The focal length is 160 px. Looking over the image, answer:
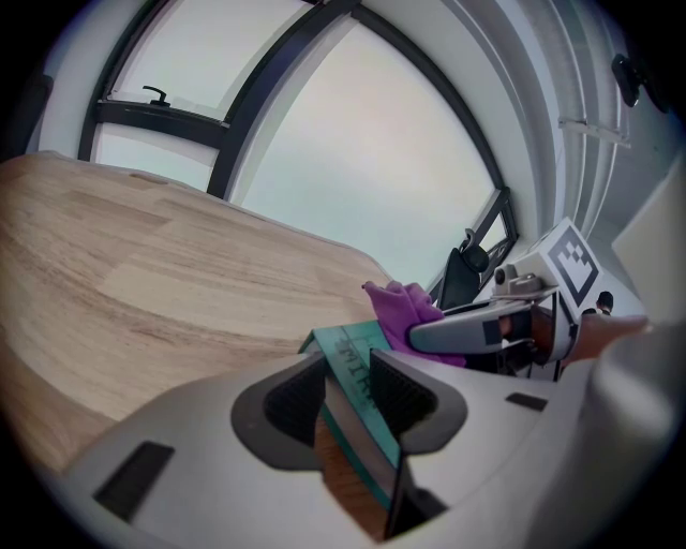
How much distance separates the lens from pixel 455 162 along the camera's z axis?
2.535 ft

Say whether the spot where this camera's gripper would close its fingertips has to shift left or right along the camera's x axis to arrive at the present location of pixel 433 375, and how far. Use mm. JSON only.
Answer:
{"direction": "right", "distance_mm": 33}

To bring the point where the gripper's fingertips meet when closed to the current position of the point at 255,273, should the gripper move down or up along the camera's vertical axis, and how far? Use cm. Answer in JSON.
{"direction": "up", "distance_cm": 5.2}

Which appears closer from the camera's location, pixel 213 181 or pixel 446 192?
pixel 213 181

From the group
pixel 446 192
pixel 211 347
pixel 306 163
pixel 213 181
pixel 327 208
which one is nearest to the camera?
pixel 211 347

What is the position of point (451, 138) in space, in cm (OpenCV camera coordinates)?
(64.2, -79.3, 68.4)

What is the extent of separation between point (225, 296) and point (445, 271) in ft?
2.426

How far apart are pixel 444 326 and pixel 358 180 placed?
0.790 m

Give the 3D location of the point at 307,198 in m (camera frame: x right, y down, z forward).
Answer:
(-0.170, -0.350, 0.716)

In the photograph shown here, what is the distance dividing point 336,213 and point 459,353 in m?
0.791

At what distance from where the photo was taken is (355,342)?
119mm

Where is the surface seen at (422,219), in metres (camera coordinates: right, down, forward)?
(0.509, -0.342, 0.945)

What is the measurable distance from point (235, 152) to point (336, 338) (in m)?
0.700

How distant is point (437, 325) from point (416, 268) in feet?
3.829

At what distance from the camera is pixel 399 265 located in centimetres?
110.5

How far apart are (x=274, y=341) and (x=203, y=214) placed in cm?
25.3

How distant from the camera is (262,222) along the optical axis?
0.312 meters

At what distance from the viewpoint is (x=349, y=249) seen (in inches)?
19.72

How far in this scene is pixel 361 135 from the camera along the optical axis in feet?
1.999

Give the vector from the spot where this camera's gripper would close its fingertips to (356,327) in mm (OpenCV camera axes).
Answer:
(3, -7, 23)

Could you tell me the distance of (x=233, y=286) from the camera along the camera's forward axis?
14.4 cm

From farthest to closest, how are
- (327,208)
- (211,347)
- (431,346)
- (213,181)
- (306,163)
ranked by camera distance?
(327,208)
(306,163)
(213,181)
(431,346)
(211,347)

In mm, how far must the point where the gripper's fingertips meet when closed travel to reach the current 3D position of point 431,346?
66

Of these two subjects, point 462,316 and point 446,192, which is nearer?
point 462,316

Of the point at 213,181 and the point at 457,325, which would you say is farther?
the point at 213,181

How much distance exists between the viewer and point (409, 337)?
0.132 metres

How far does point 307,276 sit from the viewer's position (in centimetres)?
23.7
